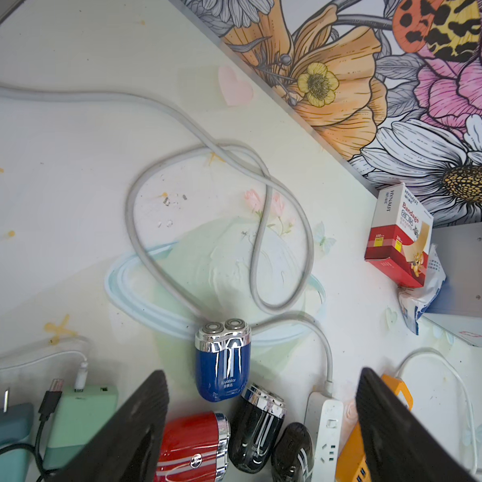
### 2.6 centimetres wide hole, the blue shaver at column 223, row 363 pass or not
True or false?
False.

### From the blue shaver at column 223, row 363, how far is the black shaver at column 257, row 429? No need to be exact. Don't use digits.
Eight centimetres.

